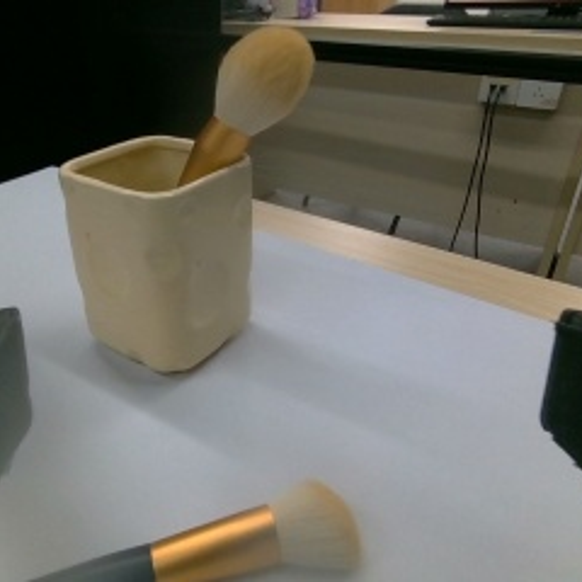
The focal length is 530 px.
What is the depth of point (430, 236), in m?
1.489
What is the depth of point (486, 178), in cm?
133.5
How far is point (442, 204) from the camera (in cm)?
142.3
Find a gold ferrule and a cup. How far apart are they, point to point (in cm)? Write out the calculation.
Gold ferrule: at (221, 141), depth ≈ 26.2 cm
Cup: at (161, 236), depth ≈ 24.2 cm
Difference across the image ≈ 5.6 cm
Depth difference = 26.2 - 24.2 = 2.0 cm
Straight-line distance = sqrt(difference across the image^2 + depth difference^2) = sqrt(5.6^2 + 2.0^2) = 5.9 cm
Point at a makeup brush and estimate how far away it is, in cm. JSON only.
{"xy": [297, 529], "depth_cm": 19.1}
